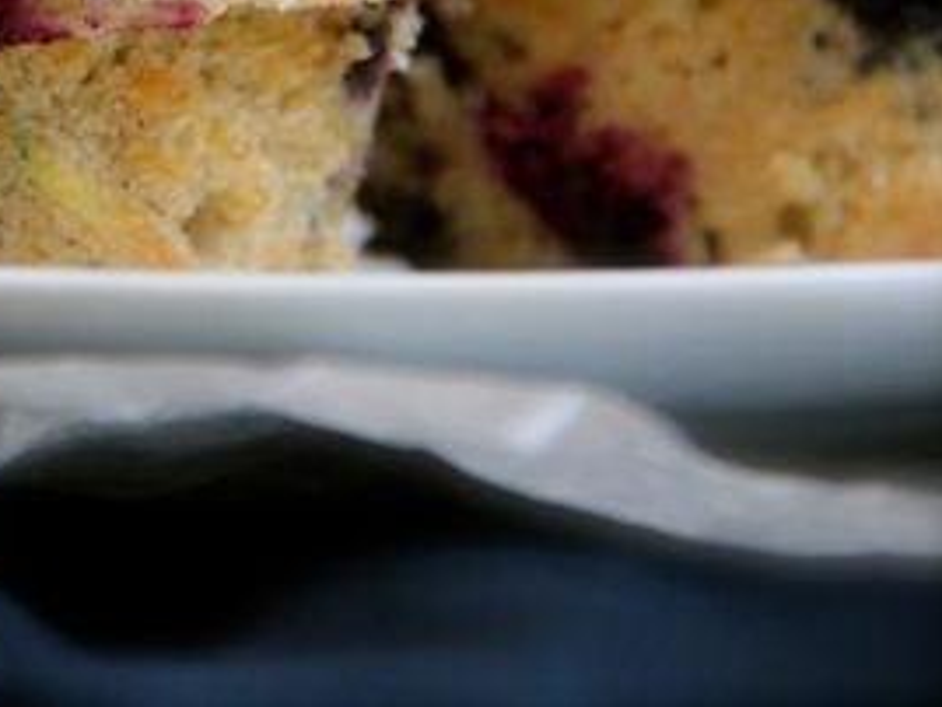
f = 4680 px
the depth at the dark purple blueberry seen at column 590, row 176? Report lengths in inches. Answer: Approximately 15 in.
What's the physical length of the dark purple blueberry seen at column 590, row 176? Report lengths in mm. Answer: around 21 mm
